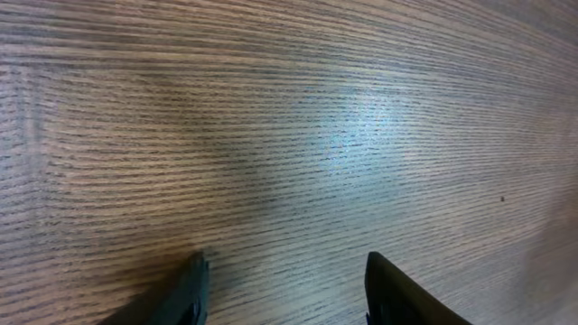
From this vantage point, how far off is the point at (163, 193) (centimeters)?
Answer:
~9.2 cm
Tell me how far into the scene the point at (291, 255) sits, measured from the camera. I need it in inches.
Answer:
~4.7 in
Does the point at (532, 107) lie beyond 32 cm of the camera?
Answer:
No
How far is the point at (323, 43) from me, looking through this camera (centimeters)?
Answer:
~11.5 cm
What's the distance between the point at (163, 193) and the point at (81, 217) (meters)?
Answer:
~0.022 m
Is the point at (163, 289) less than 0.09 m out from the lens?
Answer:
Yes
